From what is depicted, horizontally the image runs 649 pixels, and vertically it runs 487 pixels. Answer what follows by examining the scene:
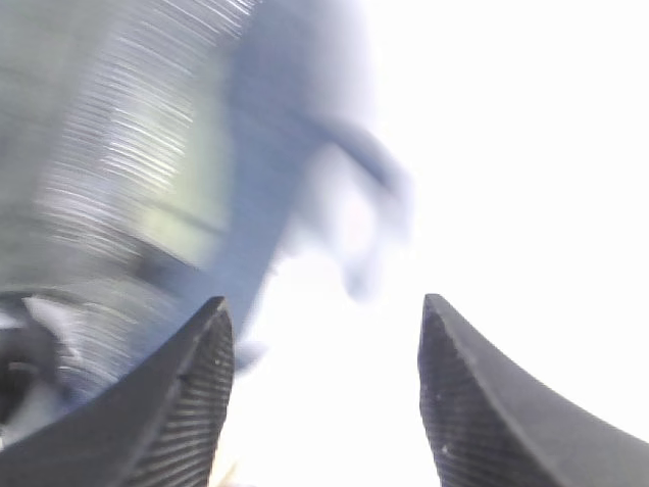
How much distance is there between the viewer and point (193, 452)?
9.1 centimetres

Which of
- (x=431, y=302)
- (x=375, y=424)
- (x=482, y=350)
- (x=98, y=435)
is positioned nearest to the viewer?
(x=98, y=435)

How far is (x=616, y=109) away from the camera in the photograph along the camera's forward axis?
0.868ft

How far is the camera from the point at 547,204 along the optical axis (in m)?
0.277

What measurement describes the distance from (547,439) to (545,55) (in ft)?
0.964

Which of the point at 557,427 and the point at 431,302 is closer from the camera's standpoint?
the point at 557,427

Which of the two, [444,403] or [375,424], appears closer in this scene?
[444,403]

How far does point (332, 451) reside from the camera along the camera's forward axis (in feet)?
1.085

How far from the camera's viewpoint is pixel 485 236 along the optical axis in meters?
0.298

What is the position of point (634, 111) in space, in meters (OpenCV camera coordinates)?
(0.161, -0.068, 0.259)

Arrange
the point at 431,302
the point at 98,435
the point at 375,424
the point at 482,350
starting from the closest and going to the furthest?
the point at 98,435 → the point at 482,350 → the point at 431,302 → the point at 375,424

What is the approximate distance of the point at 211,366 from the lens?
10.1 cm

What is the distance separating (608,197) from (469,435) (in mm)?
219

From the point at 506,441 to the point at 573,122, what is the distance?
259 mm

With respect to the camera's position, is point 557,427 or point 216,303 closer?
point 557,427

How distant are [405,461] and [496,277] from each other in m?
0.118

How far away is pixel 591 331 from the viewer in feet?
0.816

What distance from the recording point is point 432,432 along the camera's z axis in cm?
10.7

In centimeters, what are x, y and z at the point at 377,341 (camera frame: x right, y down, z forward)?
(3.4, 6.4, 32.9)

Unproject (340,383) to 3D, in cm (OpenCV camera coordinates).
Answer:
(1.1, 9.4, 34.1)

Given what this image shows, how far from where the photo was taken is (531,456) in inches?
2.44

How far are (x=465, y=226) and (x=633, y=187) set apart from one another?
0.090 meters

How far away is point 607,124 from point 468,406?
0.788ft
